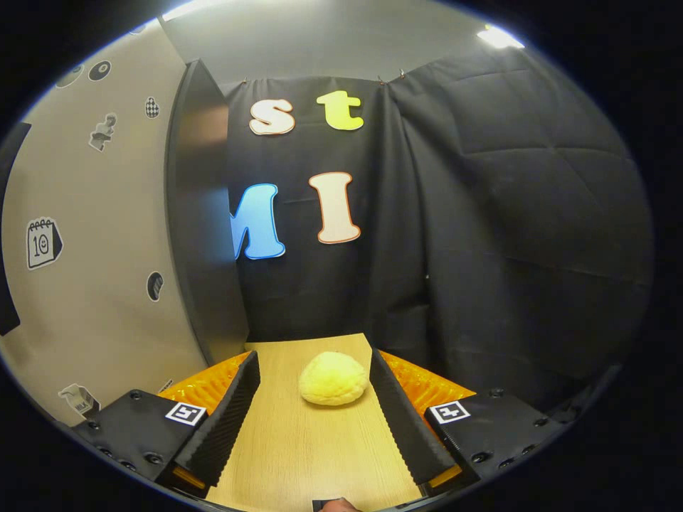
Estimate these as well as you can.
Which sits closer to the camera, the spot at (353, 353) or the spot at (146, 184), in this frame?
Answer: the spot at (146, 184)
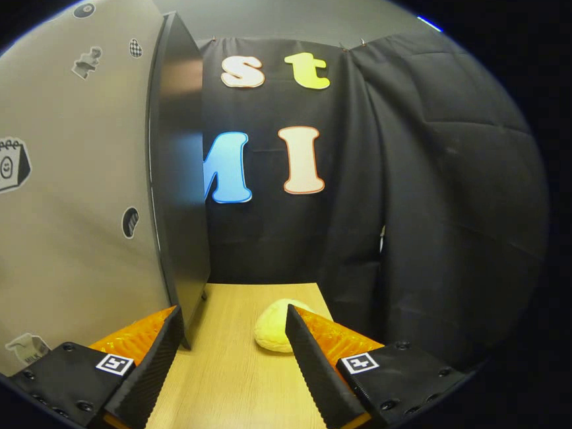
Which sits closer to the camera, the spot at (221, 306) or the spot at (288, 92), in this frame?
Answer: the spot at (221, 306)
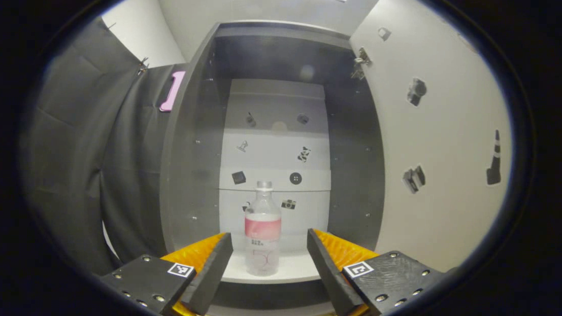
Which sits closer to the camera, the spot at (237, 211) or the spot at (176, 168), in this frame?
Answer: the spot at (176, 168)
